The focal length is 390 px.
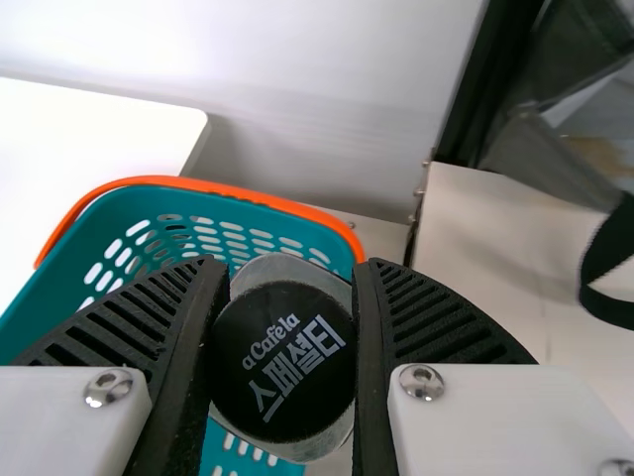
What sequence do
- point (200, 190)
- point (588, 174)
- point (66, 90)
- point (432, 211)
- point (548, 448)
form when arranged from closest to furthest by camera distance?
point (548, 448) < point (588, 174) < point (200, 190) < point (432, 211) < point (66, 90)

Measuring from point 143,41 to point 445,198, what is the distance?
1.780ft

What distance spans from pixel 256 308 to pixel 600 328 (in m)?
0.378

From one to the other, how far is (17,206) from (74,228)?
32.4 cm

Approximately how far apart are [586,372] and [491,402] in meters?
0.348

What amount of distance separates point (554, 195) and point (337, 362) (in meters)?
0.409

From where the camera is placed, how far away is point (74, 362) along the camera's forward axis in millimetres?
79

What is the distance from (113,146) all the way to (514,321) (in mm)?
621

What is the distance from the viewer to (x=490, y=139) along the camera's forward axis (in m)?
0.369

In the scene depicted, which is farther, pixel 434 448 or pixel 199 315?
pixel 199 315

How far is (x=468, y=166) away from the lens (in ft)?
1.452

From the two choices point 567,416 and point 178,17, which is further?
point 178,17

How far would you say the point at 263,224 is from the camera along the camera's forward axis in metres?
0.394

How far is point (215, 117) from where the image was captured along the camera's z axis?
72.9 centimetres

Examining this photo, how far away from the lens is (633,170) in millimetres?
505

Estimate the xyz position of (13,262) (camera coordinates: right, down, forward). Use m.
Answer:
(-0.414, 0.041, 0.521)

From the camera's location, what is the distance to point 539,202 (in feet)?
1.359

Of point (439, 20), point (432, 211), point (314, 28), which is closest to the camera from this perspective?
point (432, 211)

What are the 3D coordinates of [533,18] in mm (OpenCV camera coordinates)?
(169, -167, 299)

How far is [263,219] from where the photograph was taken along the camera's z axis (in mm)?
387

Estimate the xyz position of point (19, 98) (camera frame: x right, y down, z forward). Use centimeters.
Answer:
(-53.2, -23.8, 68.3)

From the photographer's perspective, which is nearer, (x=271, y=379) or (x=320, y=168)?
(x=271, y=379)

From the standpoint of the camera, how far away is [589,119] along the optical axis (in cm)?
50.0
